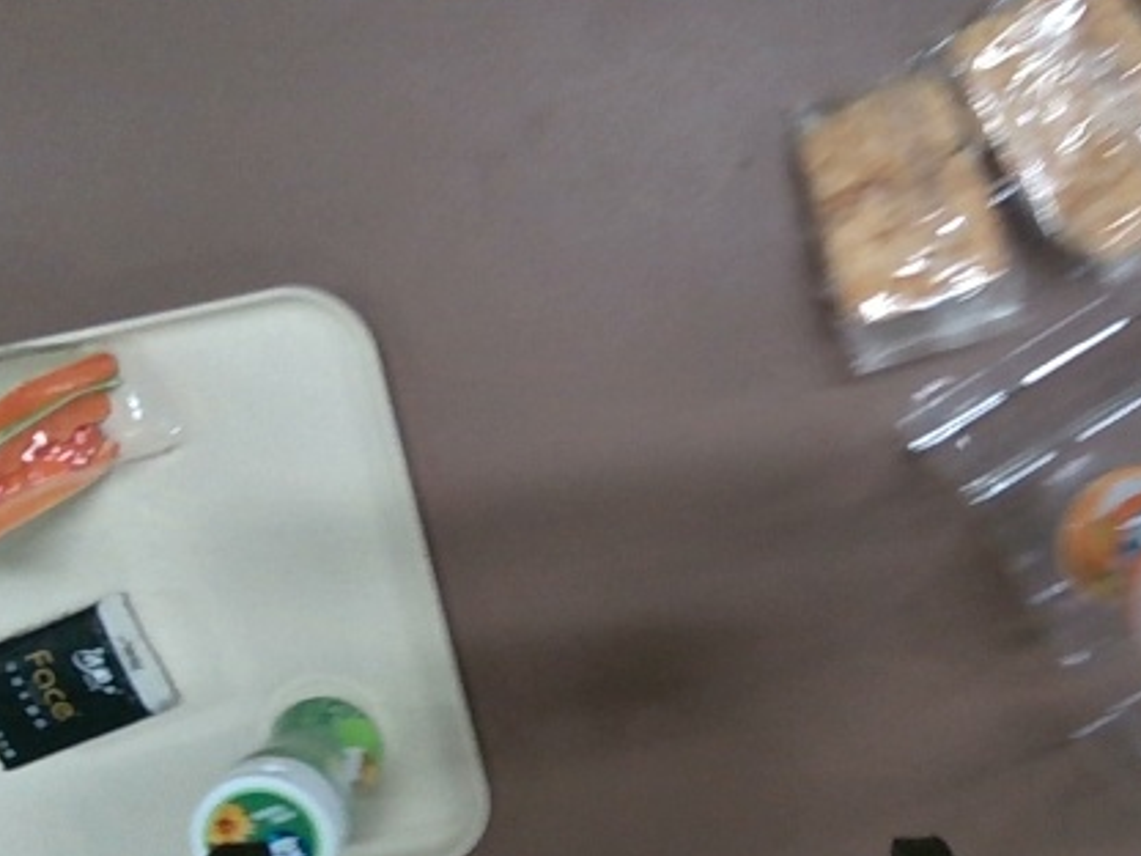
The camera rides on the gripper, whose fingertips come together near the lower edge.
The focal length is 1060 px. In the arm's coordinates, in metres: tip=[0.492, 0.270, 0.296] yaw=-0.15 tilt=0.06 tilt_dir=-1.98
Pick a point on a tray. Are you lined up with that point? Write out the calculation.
Tray: at (267, 547)
Going straight down, the gripper lands at: (650, 479)
Gap right in the image: about -0.168 m
Gap up in the image: about -0.025 m
Image right, in the arm's axes = (cos(yaw), sin(yaw)) = (cos(-0.15), sin(-0.15)) = (0.989, -0.149)
Image up, in the arm's axes = (-sin(yaw), cos(yaw)) = (0.149, 0.989)
Move = gap right * image right + gap up * image up = -0.168 * (0.989, -0.149) + (-0.025) * (0.149, 0.989) = (-0.170, 0.000) m
Target = tip + move = (0.492, 0.270) + (-0.170, 0.000) = (0.322, 0.270) m
Length of the move = sqrt((-0.170)^2 + 0.000^2) = 0.170 m
Lined up (within 0.02 m)? 0.170 >= 0.02, so no
